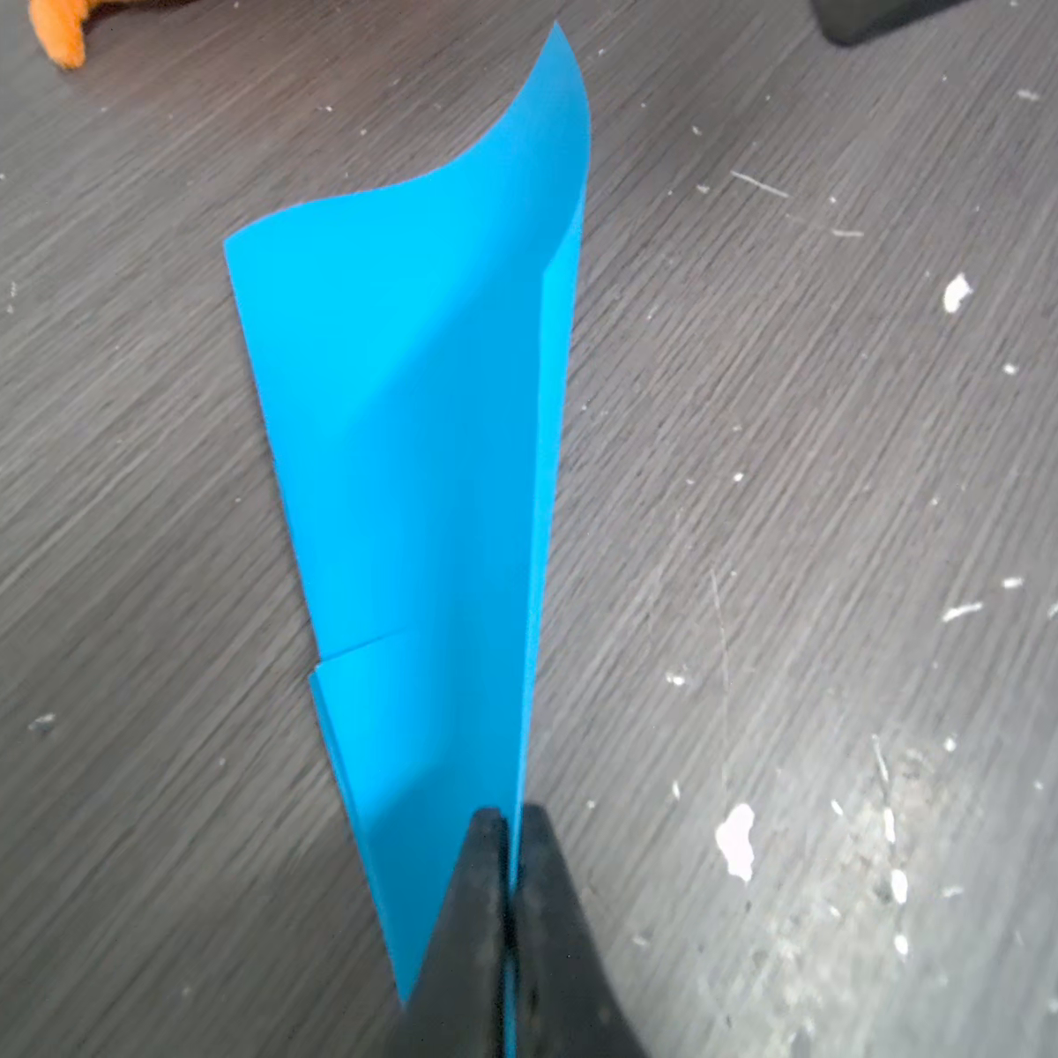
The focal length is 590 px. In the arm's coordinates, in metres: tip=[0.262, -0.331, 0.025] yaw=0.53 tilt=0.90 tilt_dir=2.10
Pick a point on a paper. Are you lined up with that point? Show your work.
Paper: pixel (409, 288)
Spot straight below the gripper: (498, 843)
Error right in the picture ~ -0.021 m
Error up in the picture ~ 0.114 m
Picture right, in the arm's axes = (cos(yaw), sin(yaw)) = (cos(0.53), sin(0.53)) = (0.863, 0.506)
Picture up, in the arm's axes = (-sin(yaw), cos(yaw)) = (-0.506, 0.863)
Move = error right * picture right + error up * picture up = -0.021 * (0.863, 0.506) + 0.114 * (-0.506, 0.863) = (-0.076, 0.088) m
New position = tip + move = (0.262, -0.331) + (-0.076, 0.088) = (0.186, -0.243) m
Length of the move = sqrt((-0.076)**2 + 0.088**2) = 0.116 m
Lined up (within 0.02 m)? 0.116 >= 0.02, so no
